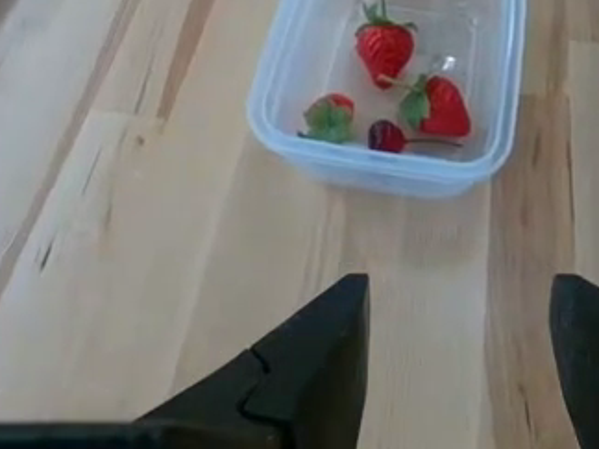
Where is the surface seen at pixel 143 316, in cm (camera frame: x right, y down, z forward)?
(-6.8, 4.1, 28.9)

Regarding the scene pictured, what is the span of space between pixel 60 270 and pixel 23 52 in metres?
0.14

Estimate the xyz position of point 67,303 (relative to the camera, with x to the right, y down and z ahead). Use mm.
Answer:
(-102, 35, 295)

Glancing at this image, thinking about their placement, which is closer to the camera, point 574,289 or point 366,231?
point 574,289

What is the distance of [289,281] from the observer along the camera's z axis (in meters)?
0.29

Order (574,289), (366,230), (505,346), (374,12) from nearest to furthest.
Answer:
(574,289) < (505,346) < (366,230) < (374,12)

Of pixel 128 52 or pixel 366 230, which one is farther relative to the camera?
pixel 128 52

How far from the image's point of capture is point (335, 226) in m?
0.30

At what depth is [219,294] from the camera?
0.29 metres

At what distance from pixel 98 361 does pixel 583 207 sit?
0.787 feet

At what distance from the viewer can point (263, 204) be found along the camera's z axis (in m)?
0.31

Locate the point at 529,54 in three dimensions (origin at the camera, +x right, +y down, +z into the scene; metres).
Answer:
(0.136, -0.102, 0.335)

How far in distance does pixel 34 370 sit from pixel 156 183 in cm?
9.9

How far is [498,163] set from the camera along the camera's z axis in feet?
0.86

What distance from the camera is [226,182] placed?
1.035 ft

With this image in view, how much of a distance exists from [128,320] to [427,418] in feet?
0.46

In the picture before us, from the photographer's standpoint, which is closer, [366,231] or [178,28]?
[366,231]

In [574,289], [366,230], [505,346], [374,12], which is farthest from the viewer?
[374,12]

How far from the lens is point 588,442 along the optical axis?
3.30 inches

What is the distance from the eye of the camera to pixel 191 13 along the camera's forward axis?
36.8 centimetres

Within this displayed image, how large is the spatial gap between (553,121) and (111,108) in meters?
0.24

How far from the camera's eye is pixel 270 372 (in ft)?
0.23

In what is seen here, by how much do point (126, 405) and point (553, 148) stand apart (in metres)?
0.24
